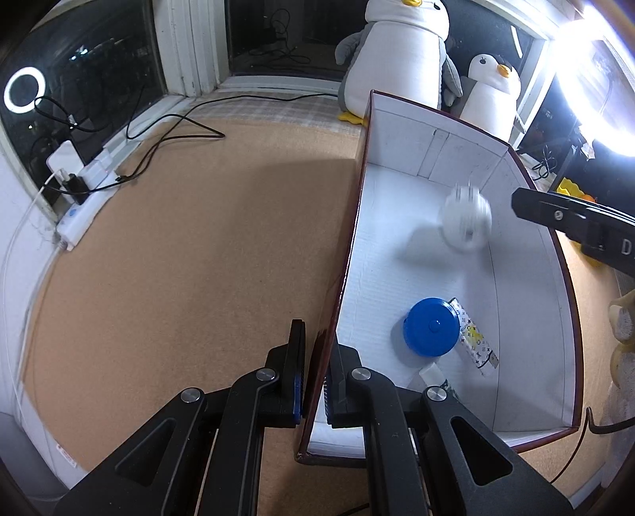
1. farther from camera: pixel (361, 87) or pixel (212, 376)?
pixel (361, 87)
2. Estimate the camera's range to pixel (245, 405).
about 0.063 m
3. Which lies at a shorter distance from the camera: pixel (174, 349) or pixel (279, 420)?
pixel (279, 420)
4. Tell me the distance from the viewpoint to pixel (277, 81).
about 0.423 m
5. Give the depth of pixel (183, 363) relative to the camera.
about 0.166 m
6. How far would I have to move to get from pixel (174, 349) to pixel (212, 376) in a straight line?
about 0.041 m
